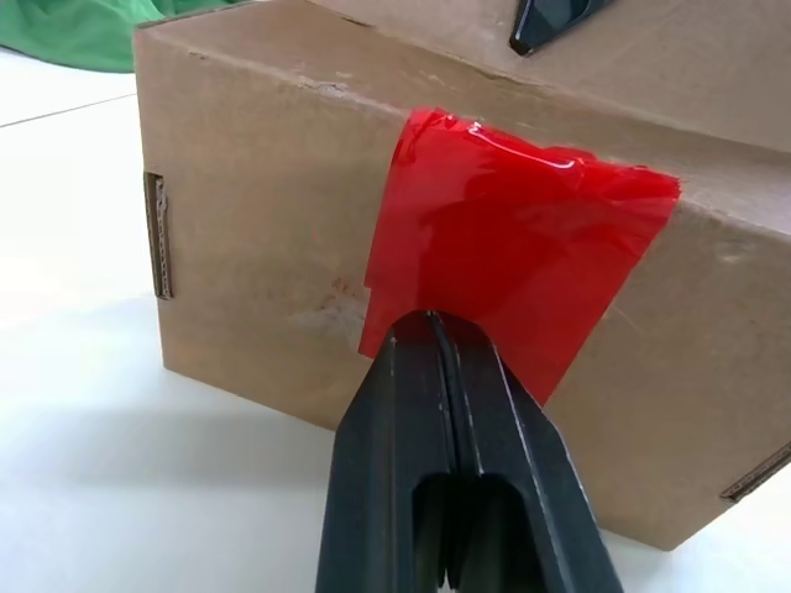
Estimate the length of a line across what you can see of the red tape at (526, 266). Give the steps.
Real size ≈ 4.4 cm
Opposite edges: (376, 225), (617, 292)
Apparent size = √((617 − 376)² + (292 − 225)²) = 250 px
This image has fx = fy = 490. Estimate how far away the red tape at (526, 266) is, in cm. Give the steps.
Distance from the camera = focal length × real size ÷ apparent size = 490 × 4.4 ÷ 250 = 8.6 cm
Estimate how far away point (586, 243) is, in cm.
7.9
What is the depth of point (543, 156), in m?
0.074
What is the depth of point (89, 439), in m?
0.118
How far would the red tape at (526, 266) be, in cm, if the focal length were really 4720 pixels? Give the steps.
Distance from the camera = focal length × real size ÷ apparent size = 4720 × 4.4 ÷ 250 = 83.1 cm
